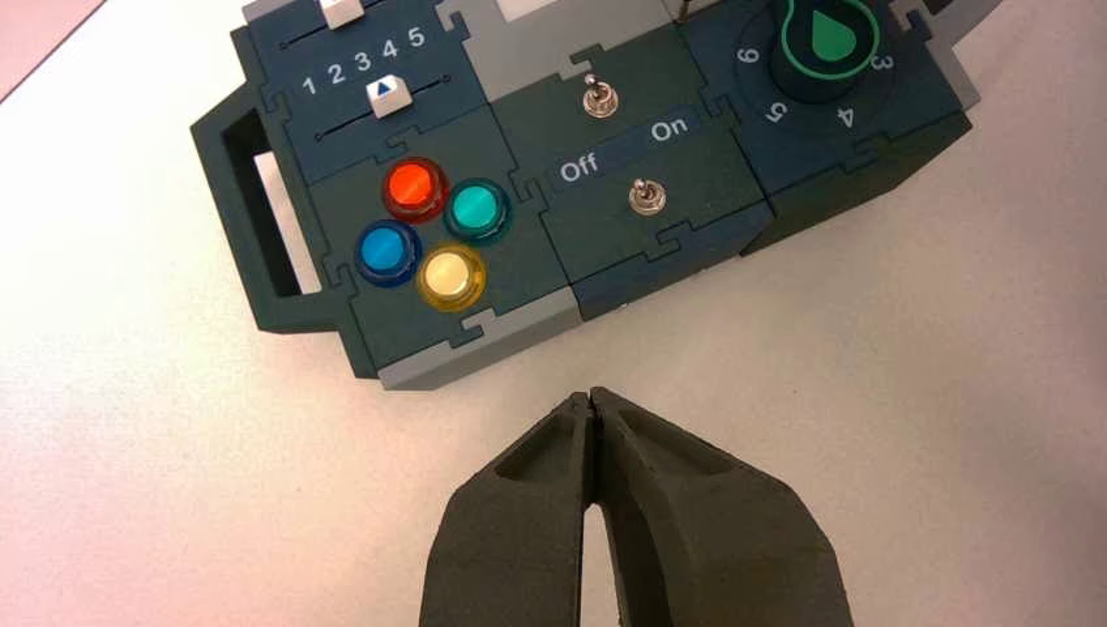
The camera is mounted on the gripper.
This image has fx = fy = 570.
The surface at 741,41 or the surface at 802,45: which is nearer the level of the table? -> The surface at 741,41.
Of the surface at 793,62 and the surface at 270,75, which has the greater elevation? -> The surface at 793,62.
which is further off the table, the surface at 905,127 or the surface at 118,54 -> The surface at 905,127.
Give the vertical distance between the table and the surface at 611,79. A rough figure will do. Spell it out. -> Eight centimetres.
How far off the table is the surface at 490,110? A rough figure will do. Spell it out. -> Eight centimetres.
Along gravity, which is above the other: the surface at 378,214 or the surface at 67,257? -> The surface at 378,214.
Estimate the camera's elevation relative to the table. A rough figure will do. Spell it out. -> Thirty-four centimetres.
